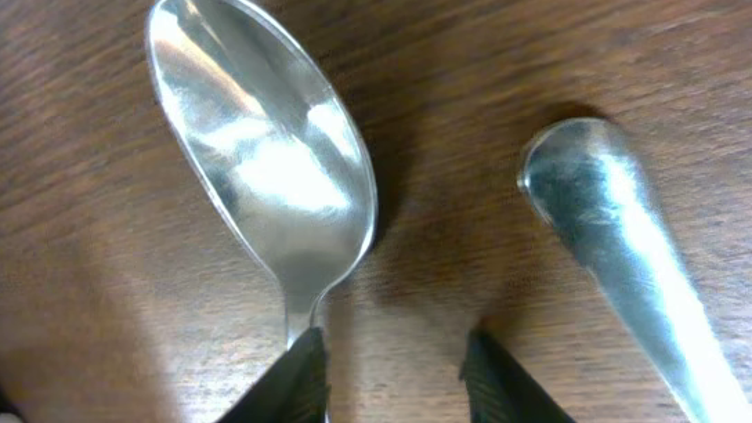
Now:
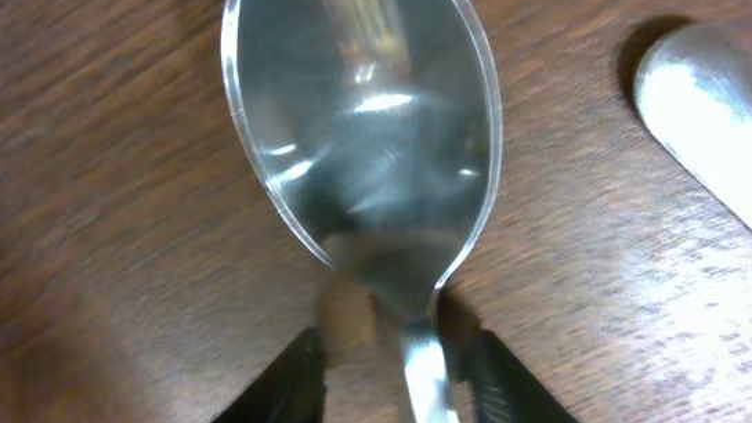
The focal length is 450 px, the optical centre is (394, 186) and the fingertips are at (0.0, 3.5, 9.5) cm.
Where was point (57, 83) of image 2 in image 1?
[93, 55]
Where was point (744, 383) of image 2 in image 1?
out of view
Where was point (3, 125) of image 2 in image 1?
[59, 78]
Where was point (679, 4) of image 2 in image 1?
[585, 93]
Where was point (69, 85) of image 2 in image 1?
[99, 59]
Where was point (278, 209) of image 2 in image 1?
[209, 195]
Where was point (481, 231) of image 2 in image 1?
[364, 256]
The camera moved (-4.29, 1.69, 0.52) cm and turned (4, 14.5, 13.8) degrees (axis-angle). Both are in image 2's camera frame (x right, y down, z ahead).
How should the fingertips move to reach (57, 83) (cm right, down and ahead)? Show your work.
Match in image 1: (93, 55)
Lens distortion: small
Without the rotation = (93, 55) rotated by (-4, -14.5, -13.8) degrees = (-130, 168)
Parallax in x = -130 − 57 = -187 px
Pixels from centre = -130 − 394 = -524 px
Depth = (focal length × move right − pixels from centre × move ahead) / parallax = (450 × (-4.29) − (-524) × 0.52) / (-187) = (-1930.5 − (-272.48)) / (-187) = -1658.02 / (-187) = 8.9 cm
Right of the camera = (x − centre x) × depth / focal length = (57 − 394) × 8.9 / 450 = -6.7 cm
Down from the camera = (y − centre y) × depth / focal length = (83 − 186) × 8.9 / 450 = -2.0 cm
From the fingertips = (right, down, depth) − fingertips = (-6.7, -2.0, 8.9) − (0.0, 3.5, 9.5) = (-6.7, -5.5, -0.6) cm
Between the fingers? no
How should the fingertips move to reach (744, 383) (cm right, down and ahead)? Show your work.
Match in image 1: out of view, so can't triangulate
Depth ≈ 9.8 cm
Right of the camera ≈ 7.8 cm
Down from the camera ≈ 4.4 cm
From the fingertips = (right, down, depth) − fingertips = (7.8, 4.4, 9.8) − (0.0, 3.5, 9.5) = (7.8, 0.9, 0.3) cm
Between the fingers? no
